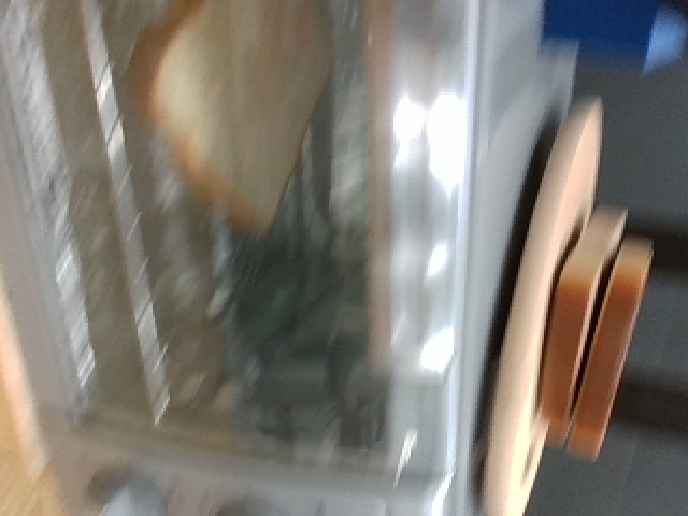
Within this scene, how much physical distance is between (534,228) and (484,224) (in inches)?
1.60

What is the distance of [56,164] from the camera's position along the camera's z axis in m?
0.25

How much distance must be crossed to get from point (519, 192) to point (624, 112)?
26.5cm

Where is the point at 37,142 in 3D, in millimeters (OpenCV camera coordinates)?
(-116, -41, 243)

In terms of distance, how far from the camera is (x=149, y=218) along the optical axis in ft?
0.83

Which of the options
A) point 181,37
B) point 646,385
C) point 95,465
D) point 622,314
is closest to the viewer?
point 181,37

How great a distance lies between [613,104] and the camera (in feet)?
1.56

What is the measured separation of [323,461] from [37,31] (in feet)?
0.61

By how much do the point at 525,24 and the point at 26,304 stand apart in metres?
0.22

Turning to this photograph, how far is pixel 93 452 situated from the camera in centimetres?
28.4

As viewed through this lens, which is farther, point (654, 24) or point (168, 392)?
point (168, 392)

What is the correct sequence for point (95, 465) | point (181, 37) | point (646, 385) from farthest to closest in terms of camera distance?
point (646, 385)
point (95, 465)
point (181, 37)

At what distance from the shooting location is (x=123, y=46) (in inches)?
8.55

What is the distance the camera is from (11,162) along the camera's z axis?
0.24 m

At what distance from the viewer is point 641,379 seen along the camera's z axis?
0.33 m

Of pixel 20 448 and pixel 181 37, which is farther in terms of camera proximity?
pixel 20 448

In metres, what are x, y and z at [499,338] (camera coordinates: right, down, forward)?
(0.060, 0.034, 0.270)

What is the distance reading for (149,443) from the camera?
0.27 metres

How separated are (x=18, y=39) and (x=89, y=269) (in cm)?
9.0

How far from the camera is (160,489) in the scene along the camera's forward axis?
0.28 meters

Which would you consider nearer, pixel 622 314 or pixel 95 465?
pixel 622 314

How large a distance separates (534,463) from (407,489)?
3.61 inches

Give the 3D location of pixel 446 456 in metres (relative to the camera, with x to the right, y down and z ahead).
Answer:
(0.034, 0.075, 0.245)
